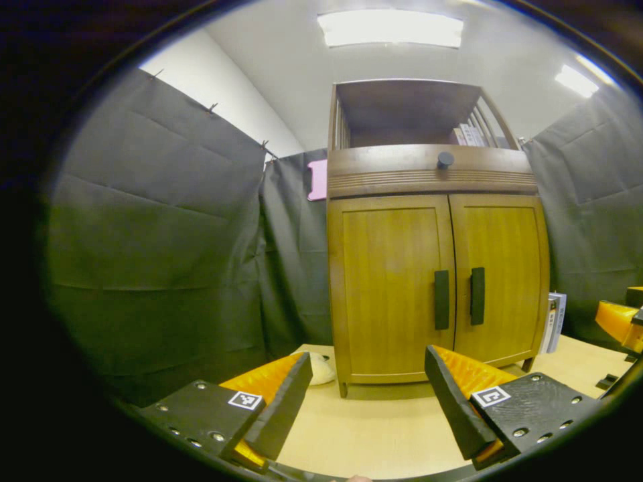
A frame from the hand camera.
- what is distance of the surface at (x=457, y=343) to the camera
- Around 0.35 m.
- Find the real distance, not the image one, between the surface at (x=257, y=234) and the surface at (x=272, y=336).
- ~0.88 m
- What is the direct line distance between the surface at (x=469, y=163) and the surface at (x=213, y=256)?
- Best guess: 1.34 m.
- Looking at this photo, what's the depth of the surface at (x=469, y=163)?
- Somewhere near 0.38 m.
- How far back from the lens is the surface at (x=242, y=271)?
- Depth: 1.39 m.
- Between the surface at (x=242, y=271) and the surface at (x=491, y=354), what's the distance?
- Just about 1.42 m.
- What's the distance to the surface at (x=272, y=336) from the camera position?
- 1.46 m, roughly.
